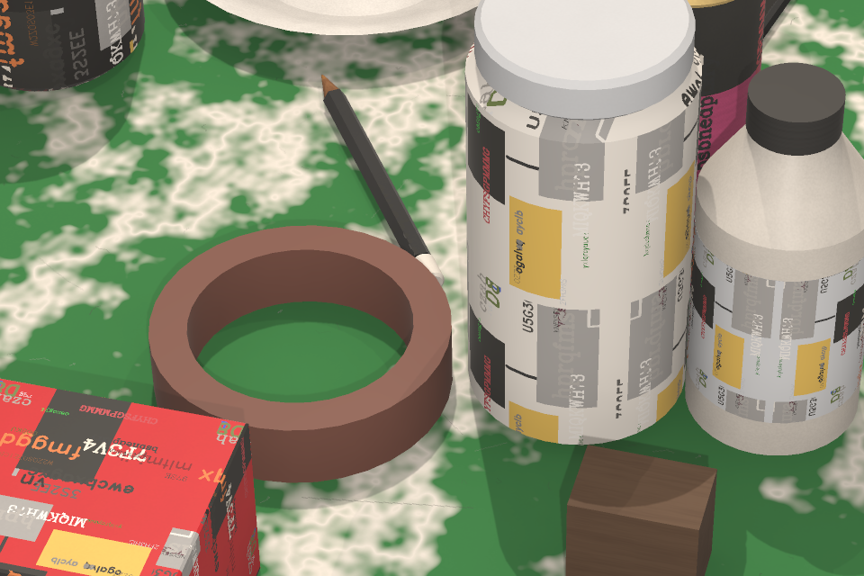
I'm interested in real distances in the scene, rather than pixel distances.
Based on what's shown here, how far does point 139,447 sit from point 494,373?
135 mm

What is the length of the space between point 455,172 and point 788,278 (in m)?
0.20

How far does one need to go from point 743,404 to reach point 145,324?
0.698ft

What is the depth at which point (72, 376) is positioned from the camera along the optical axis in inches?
39.86

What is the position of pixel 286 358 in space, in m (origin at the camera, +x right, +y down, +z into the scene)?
(-0.050, 0.024, 1.017)

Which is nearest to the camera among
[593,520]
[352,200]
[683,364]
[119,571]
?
[119,571]

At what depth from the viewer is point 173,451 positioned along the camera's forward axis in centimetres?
89.2

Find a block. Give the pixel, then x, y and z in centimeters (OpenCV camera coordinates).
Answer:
[639, 516], at (6.3, 7.0, 90.8)

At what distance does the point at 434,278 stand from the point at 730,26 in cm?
13.6

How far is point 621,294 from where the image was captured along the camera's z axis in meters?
0.93

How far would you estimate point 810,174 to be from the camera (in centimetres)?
91.5

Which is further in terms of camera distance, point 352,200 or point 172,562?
point 352,200

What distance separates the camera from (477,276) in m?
0.95

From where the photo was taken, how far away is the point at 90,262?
1.06m

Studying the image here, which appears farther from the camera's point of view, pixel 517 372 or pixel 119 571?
pixel 517 372

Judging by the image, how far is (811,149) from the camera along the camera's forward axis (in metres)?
0.91

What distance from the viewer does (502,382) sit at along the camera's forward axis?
971 millimetres

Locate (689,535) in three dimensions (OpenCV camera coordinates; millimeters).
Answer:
(79, 75, 905)
